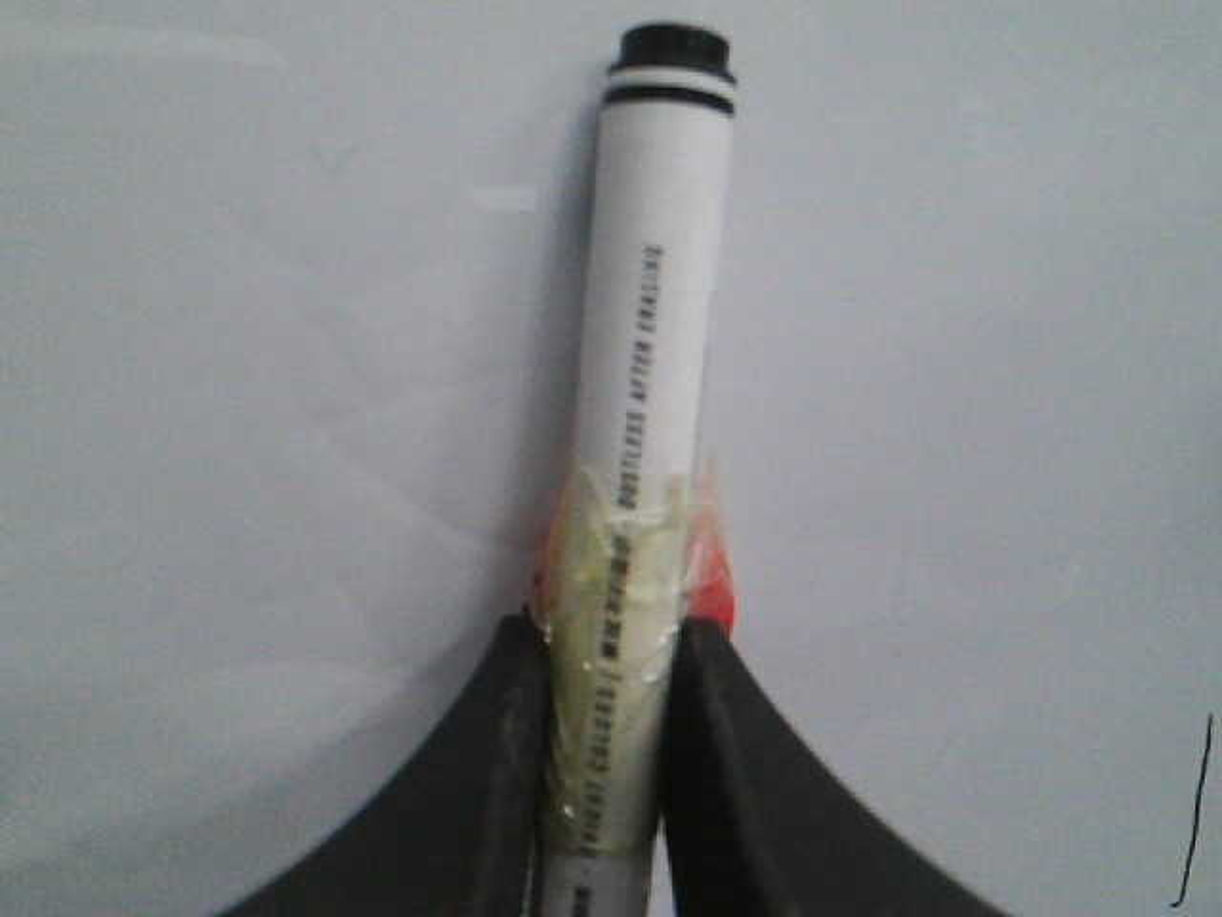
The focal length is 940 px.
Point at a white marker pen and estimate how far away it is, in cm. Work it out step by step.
Pixel: (613, 572)
Opposite edges: (574, 466), (692, 478)
Apparent span = √((692 − 574)² + (478 − 466)²) = 119 px
Actual span ≈ 1.3 cm
Depth = focal length × actual span / apparent span = 940 × 1.3 / 119 = 10.3 cm
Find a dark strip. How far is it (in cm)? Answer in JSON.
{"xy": [631, 94], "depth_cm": 9.9}
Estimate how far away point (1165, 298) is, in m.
0.153
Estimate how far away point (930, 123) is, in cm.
12.9
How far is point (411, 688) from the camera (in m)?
0.123
